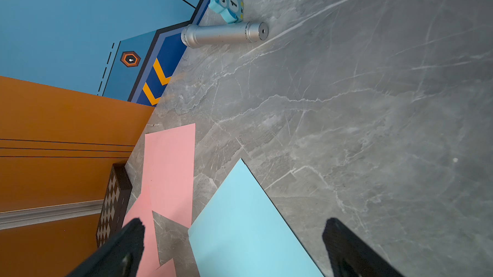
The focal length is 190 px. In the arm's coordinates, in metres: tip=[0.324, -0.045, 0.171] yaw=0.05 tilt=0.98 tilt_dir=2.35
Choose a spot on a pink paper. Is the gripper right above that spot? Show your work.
Pink paper: at (169, 145)
Spot straight below the gripper: (337, 194)
Offset right in the image ≈ -0.412 m
Offset up in the image ≈ 0.077 m
Image right, in the arm's axes = (cos(yaw), sin(yaw)) = (cos(0.05), sin(0.05)) = (0.999, 0.050)
Image up, in the arm's axes = (-sin(yaw), cos(yaw)) = (-0.050, 0.999)
Move = offset right · image right + offset up · image up = -0.412 · (0.999, 0.050) + 0.077 · (-0.050, 0.999) = (-0.415, 0.056) m
Goal = tip + move = (0.324, -0.045) + (-0.415, 0.056) = (-0.091, 0.011) m
Length of the move = √((-0.415)² + 0.056²) = 0.419 m
Lined up (within 0.02 m)? 0.419 ≥ 0.02, so no
